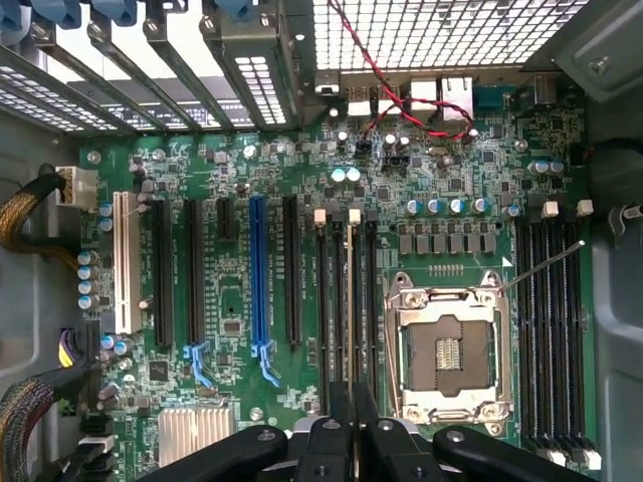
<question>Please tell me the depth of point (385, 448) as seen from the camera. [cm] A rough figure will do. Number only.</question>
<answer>9</answer>
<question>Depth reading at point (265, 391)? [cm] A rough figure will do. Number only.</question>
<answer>25</answer>
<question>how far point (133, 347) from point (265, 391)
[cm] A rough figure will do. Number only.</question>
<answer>9</answer>
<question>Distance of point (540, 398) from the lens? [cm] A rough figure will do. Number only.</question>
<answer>24</answer>
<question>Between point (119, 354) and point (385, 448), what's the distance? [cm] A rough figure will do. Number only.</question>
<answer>21</answer>
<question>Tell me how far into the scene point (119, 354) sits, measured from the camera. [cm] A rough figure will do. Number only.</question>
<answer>24</answer>
